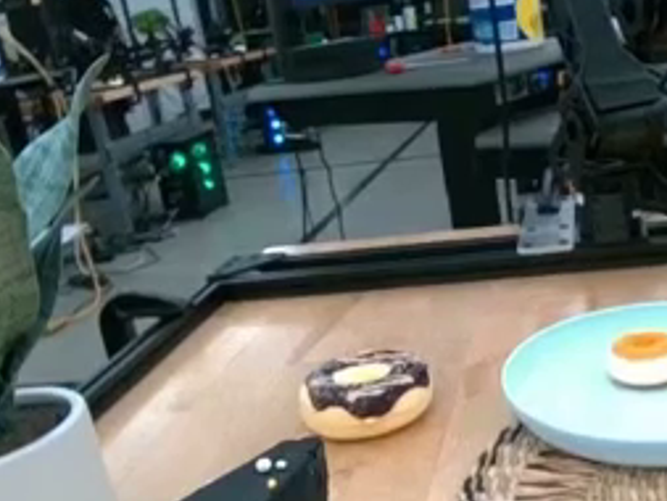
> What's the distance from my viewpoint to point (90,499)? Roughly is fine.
~0.4 meters
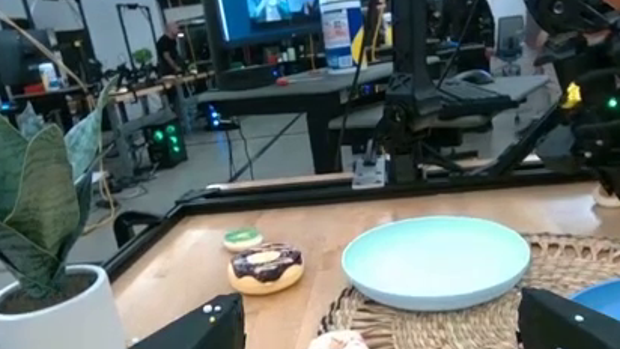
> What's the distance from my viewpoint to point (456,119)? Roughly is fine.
~0.9 meters
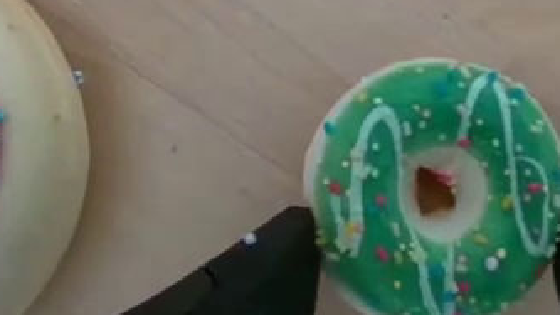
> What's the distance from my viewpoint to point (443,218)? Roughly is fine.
~0.1 meters
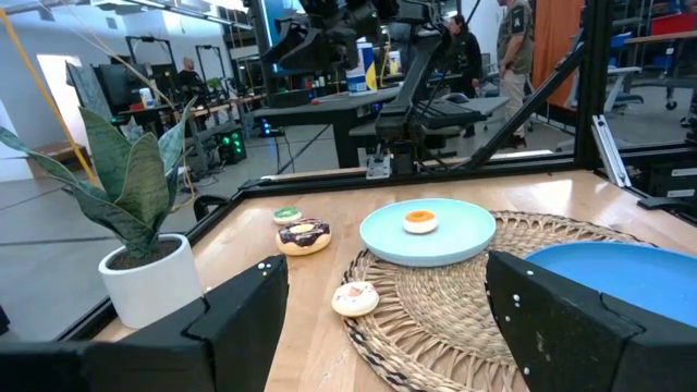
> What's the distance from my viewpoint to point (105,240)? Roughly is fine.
~2.9 meters
